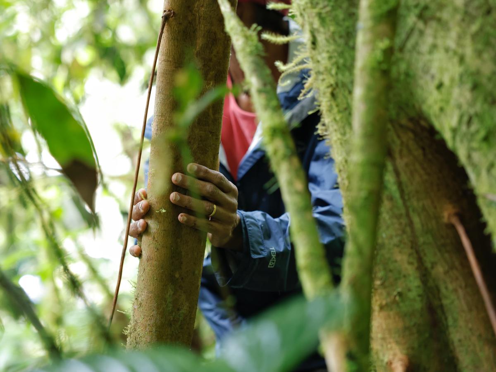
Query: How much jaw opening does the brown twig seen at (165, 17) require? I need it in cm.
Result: 0.7 cm.
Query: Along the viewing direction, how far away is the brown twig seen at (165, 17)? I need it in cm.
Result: 132.6 cm.
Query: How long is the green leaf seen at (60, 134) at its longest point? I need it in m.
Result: 0.197 m.
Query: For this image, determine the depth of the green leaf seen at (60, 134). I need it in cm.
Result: 87.7 cm.
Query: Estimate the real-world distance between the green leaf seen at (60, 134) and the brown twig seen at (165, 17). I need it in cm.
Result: 52.2 cm.
